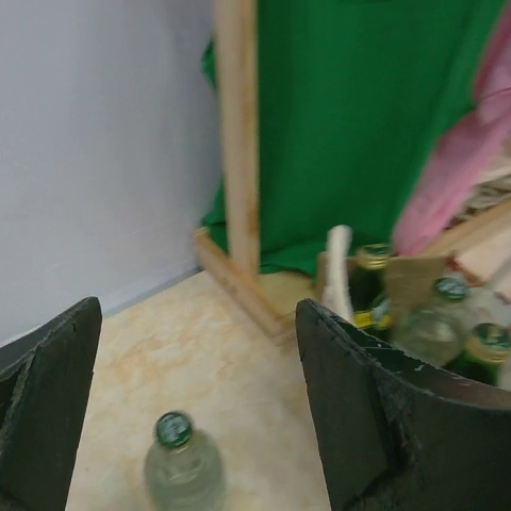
teleop check: sideways distance from claw to the green cap at pixel (175,425)?
left by 0.6 in
What forward distance along the tool axis separates the fingertips from the green cap at pixel (175,425)?
0.5 in
Am I to the right of the green Perrier bottle at pixel (490,345), meaning I should slide left? Yes or no?
no
How far forward, along the gripper's axis, is the green Perrier bottle at pixel (490,345) from the tips of the jaws?
2.3 in
